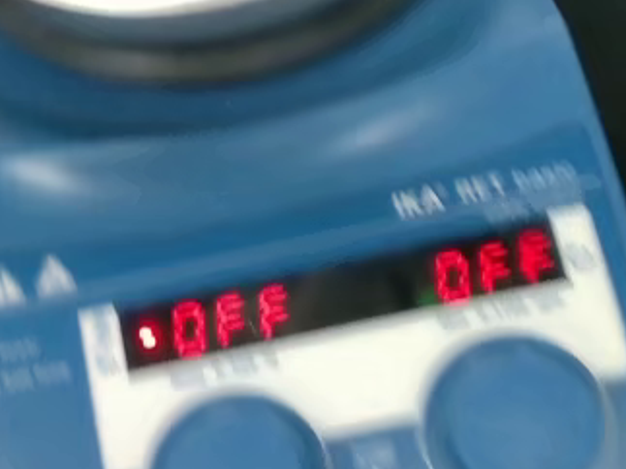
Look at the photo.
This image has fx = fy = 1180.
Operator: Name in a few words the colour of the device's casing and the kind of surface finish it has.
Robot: Blue, smooth and slightly glossy
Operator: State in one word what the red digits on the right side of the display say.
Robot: Off
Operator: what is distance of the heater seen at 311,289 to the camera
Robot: 27.7 centimetres
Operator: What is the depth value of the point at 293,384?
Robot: 26.9 centimetres
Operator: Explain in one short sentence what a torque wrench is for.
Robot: A torque wrench tightens a bolt or nut to a specific, controlled torque.
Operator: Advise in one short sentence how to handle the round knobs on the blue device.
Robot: Grip a knob gently by its edge and turn it slowly, without forcing it.
